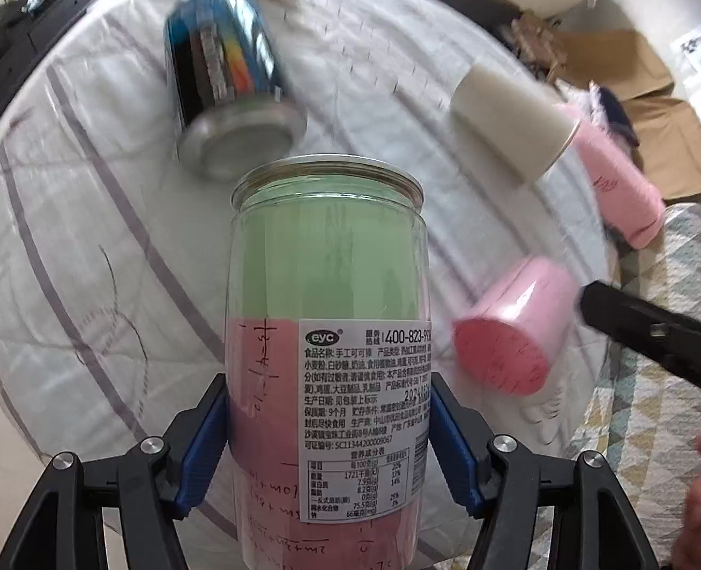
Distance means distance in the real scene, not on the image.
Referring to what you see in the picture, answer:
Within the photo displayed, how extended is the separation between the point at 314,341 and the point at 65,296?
0.15 meters

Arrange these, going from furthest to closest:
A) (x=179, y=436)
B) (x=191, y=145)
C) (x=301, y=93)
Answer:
1. (x=301, y=93)
2. (x=191, y=145)
3. (x=179, y=436)

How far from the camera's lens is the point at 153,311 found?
0.463ft

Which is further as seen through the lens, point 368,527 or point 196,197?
point 196,197

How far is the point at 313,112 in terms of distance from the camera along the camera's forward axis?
19.1cm

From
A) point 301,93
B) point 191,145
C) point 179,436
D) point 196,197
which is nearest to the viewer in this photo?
point 179,436

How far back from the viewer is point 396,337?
8.6 cm

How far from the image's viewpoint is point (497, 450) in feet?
0.23

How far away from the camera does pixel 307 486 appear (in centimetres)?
7.4

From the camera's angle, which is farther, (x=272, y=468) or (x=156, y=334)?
(x=156, y=334)

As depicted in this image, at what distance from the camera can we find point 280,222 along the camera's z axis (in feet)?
0.28

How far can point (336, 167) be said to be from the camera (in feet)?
0.29

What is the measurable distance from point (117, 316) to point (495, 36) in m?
2.11

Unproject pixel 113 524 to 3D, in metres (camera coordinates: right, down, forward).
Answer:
(-0.128, 0.134, 0.110)

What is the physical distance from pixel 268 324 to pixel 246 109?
0.09 metres

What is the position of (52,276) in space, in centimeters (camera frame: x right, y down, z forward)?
(-15.9, -0.6, 12.3)

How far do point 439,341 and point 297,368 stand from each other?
4.87 inches

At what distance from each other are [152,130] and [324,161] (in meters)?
0.14

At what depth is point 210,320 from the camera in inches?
5.89

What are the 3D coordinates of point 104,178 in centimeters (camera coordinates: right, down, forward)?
(-13.8, -6.2, 14.2)

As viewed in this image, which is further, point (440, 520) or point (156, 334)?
point (440, 520)

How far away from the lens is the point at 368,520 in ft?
0.25

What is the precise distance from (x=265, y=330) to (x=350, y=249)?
3.0cm
